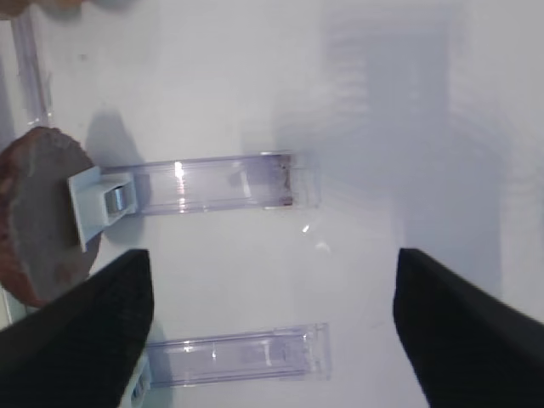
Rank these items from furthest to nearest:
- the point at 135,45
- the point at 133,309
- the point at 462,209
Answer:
1. the point at 462,209
2. the point at 135,45
3. the point at 133,309

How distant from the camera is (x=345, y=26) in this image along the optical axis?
24.4 centimetres

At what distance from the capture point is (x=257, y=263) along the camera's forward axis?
280mm

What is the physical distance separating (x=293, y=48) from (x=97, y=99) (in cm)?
12.4

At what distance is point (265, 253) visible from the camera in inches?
10.95

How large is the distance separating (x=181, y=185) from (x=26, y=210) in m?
0.096

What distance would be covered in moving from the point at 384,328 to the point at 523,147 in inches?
5.84

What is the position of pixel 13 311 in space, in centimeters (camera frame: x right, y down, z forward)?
(-17.9, 8.3, 28.6)

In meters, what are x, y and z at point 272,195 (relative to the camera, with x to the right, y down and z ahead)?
(-0.001, 0.003, 0.268)

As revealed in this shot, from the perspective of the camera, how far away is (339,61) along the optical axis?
24.9 cm

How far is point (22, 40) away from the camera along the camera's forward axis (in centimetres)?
24.8

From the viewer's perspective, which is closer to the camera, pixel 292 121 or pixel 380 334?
pixel 292 121

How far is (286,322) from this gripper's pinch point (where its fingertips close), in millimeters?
180

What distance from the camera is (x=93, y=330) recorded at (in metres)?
0.086

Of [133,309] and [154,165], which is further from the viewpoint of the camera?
[154,165]

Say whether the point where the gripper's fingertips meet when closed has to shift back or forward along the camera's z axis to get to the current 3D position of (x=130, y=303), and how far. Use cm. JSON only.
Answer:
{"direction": "back", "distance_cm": 1.8}

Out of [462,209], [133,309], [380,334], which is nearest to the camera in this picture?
[133,309]

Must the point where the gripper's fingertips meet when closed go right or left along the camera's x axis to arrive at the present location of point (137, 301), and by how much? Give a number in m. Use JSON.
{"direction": "left", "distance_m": 0.035}

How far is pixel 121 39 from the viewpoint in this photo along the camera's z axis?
24.7 centimetres

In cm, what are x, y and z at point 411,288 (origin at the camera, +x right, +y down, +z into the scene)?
(3.6, 2.5, 10.8)

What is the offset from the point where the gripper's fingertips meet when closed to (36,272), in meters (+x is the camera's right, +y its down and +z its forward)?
(-0.109, 0.013, 0.070)

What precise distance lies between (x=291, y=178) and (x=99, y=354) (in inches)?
7.42

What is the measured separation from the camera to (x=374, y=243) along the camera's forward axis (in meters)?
0.276

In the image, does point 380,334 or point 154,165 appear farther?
point 380,334

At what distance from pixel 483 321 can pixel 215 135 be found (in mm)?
205

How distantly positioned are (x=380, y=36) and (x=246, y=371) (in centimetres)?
24.1

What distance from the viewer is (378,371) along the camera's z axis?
298 millimetres
